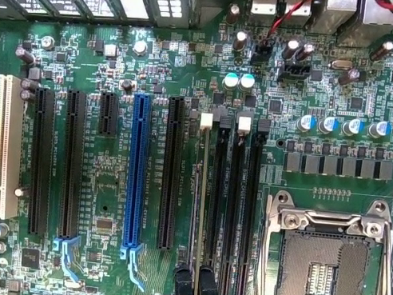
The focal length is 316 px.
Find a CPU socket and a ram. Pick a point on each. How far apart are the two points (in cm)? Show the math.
CPU socket: pixel (329, 270), depth ≈ 18.6 cm
Ram: pixel (199, 209), depth ≈ 18.9 cm
Gap across the image ≈ 8.6 cm
Depth gap = 18.9 - 18.6 = 0.3 cm
Distance = √(gap across the image² + depth gap²) = √(8.6² + 0.3²) = 8.6 cm
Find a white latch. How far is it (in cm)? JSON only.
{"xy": [206, 118], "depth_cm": 17.2}
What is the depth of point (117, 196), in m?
0.197
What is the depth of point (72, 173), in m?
0.193
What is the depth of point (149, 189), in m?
0.195
